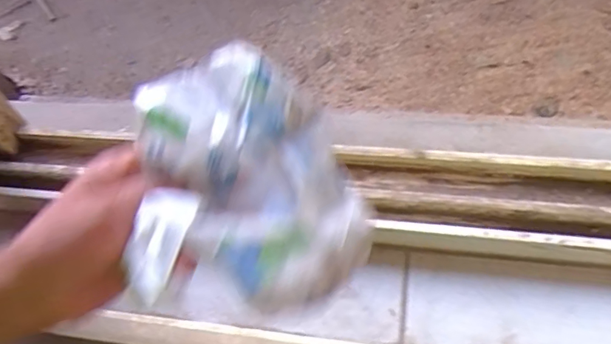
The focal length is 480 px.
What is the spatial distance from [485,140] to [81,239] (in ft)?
1.383

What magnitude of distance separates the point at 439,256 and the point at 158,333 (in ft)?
0.866

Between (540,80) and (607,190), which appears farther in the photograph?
(540,80)

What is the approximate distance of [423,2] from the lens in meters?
2.402

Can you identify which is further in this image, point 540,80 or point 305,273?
point 540,80

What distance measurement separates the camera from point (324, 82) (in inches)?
84.99

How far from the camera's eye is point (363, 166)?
1.576 ft

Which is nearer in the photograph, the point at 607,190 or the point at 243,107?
the point at 243,107

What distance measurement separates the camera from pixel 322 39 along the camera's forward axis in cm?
229.9

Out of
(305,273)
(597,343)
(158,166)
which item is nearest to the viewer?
(305,273)

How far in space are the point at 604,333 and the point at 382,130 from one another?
283mm

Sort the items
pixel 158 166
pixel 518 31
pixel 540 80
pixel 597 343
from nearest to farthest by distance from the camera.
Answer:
pixel 158 166, pixel 597 343, pixel 540 80, pixel 518 31

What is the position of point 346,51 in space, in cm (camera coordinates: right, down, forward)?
(19.0, -55.6, 223.4)

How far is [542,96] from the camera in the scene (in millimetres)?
1918

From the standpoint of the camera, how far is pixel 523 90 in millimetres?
1978

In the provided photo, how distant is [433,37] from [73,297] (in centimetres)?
222.0

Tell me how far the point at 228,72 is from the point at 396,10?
2247mm

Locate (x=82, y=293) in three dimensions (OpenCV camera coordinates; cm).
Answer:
(-12.7, 6.9, 27.4)

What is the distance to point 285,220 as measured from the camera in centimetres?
27.8

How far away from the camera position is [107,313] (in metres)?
0.448

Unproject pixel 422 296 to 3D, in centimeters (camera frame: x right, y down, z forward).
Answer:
(10.3, 11.0, 42.6)

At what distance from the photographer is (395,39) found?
89.61 inches

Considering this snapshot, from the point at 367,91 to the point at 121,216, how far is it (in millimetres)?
1899
